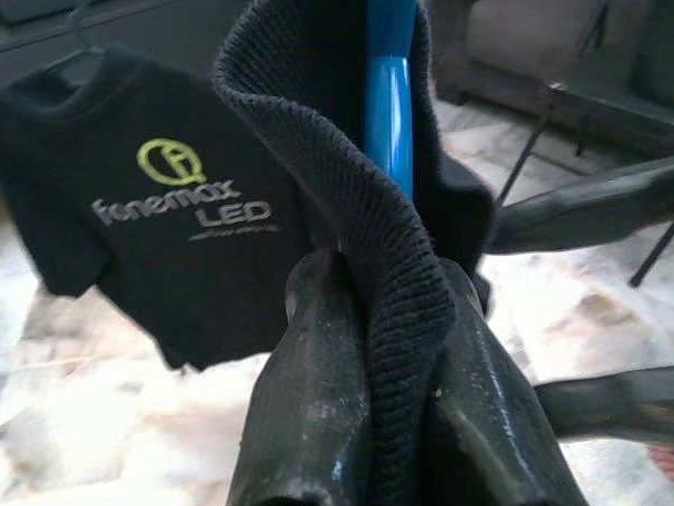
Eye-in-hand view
depth at the point at (x=632, y=177) - 13.8 cm.
nearest to cam (the point at (x=58, y=463)|the point at (x=158, y=194)) - The point at (x=158, y=194).
Distance (the point at (x=592, y=492), the point at (x=73, y=444)) - 102.7 cm.
